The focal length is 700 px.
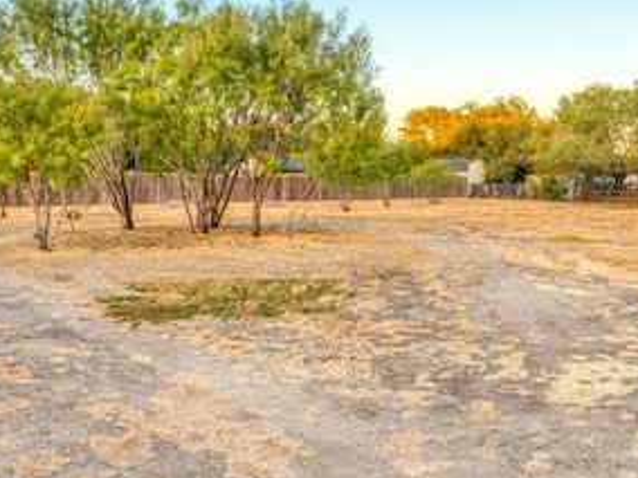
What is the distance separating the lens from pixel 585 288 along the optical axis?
372 inches

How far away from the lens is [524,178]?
5555 centimetres

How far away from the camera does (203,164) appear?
1847 cm

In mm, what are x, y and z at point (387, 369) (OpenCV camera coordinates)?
(569, 1017, 5675)

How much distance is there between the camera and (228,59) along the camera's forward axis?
53.5 ft

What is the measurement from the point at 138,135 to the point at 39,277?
7.05 metres

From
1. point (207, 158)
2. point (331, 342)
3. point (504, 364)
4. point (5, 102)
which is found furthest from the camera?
point (207, 158)

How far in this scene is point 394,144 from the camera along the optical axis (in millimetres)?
28551

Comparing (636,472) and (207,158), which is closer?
(636,472)

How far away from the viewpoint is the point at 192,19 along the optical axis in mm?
18804

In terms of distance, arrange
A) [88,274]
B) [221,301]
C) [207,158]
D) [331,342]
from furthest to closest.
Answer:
1. [207,158]
2. [88,274]
3. [221,301]
4. [331,342]

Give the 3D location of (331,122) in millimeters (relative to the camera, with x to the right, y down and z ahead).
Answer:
(339, -2897, 17163)

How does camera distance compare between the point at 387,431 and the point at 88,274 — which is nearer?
the point at 387,431

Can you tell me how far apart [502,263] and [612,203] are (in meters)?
31.9

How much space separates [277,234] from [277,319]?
1145cm

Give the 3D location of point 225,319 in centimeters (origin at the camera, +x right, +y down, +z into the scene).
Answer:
(-94, 83, 790)

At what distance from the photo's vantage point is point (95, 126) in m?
15.8

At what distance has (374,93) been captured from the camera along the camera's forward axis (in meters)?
17.4

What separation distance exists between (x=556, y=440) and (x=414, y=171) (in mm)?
37539

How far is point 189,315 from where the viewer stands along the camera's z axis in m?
8.19

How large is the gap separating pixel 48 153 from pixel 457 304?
31.9 feet

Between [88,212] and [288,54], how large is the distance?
60.3 ft

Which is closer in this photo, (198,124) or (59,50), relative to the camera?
(198,124)
